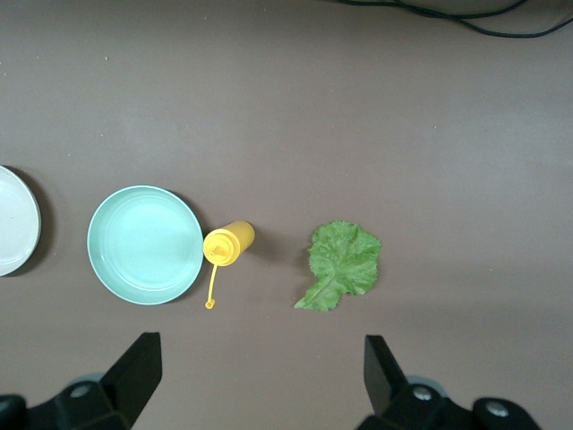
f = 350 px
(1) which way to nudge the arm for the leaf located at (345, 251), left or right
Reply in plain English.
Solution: Aligning the TCP with the leaf located at (345, 251) requires a shift to the right.
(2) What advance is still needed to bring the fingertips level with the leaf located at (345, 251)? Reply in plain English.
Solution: The along-axis distance from the fingertips to the leaf located at (345, 251) works out to 38.8 centimetres.
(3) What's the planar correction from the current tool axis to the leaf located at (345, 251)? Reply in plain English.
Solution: The alignment correction needed for the leaf located at (345, 251) in gripper coordinates is 10.5 centimetres right and 4.1 centimetres down.
